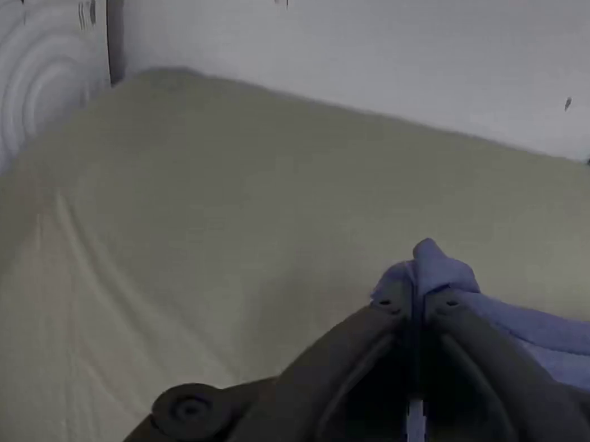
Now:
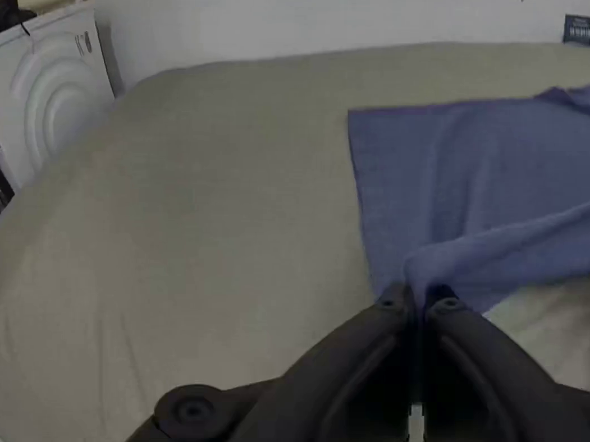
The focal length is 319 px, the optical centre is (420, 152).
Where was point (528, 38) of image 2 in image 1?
[556, 151]
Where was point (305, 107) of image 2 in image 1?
[293, 225]
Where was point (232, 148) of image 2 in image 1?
[202, 272]
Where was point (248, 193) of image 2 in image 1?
[213, 361]
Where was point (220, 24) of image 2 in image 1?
[238, 35]
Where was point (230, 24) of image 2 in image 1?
[249, 39]
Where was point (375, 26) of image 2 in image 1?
[403, 93]
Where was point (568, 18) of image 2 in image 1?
out of view
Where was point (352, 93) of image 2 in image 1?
[350, 215]
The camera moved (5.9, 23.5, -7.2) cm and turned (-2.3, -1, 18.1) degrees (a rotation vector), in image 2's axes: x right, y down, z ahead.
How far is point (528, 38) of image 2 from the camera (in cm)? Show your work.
In image 1: (556, 151)
Lens distortion: too large to triangulate
Depth by eye ~ 117.3 cm
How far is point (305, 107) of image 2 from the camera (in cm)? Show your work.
In image 1: (293, 225)
Lens distortion: too large to triangulate
Depth by eye ~ 55.5 cm
